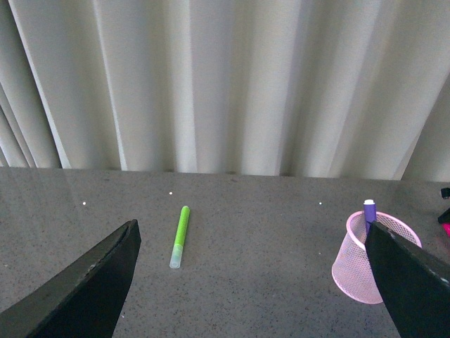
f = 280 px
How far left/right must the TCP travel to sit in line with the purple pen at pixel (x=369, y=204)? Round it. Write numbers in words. right: nineteen centimetres
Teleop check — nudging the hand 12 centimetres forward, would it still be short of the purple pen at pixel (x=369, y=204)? yes
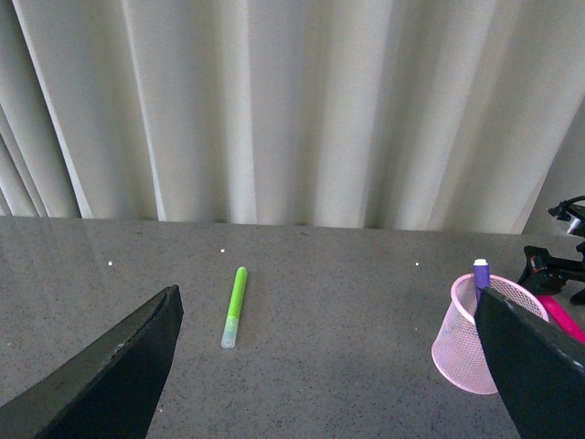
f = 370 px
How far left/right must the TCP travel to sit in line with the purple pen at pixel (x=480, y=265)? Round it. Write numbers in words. right: nineteen centimetres
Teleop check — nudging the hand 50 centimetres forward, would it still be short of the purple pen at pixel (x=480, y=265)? no
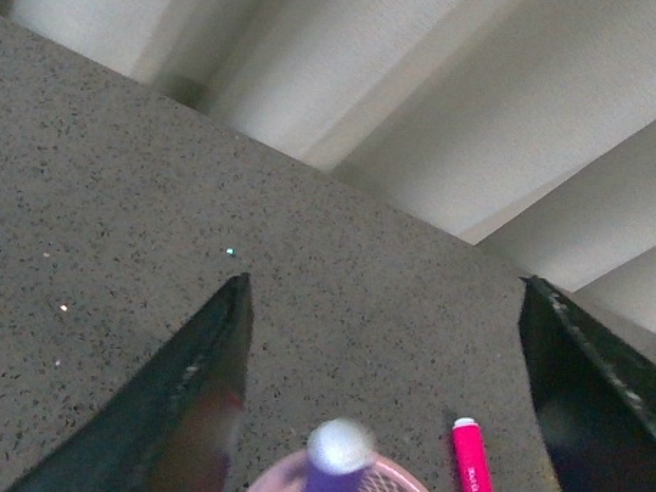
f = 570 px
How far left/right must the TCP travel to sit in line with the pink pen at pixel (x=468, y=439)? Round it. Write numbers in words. right: seven centimetres
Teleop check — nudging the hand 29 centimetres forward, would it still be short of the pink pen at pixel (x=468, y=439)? no
